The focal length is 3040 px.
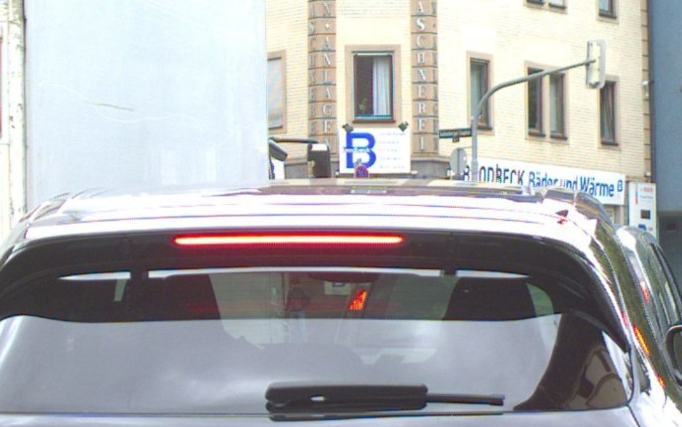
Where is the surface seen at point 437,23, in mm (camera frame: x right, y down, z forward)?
(2207, -4288, 69231)

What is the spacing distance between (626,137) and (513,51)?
6.03 metres

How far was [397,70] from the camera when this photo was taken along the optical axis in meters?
74.4

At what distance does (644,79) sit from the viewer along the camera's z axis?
254 ft

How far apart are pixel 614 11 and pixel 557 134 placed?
4.54 metres

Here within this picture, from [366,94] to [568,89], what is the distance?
694 cm

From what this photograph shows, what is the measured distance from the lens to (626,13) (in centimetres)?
7639

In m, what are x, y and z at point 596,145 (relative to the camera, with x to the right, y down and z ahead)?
(6.31, -1.68, 75.03)

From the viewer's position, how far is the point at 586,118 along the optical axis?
74.9m

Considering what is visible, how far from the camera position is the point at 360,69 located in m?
69.1

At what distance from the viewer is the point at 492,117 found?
70499 millimetres

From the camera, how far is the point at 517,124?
7155 centimetres

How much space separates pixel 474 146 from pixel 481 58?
208cm

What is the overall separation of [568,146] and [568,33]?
274 cm

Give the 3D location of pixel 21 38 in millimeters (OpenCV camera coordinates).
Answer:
(-1378, -747, 13149)

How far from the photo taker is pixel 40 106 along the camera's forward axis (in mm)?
13157

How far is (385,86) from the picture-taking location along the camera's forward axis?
74.4 metres
